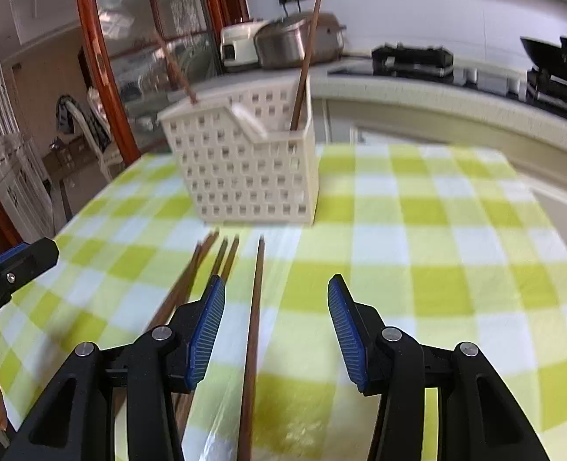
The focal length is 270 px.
Looking at the basket at column 248, row 165 and pixel column 46, row 170, the camera sits closer to the basket at column 248, row 165.
Relative to the camera, the stove at column 413, row 58 sits at a depth of 537 millimetres.
The depth offset of pixel column 481, row 184 relative to pixel column 278, row 439 is 167 millimetres.
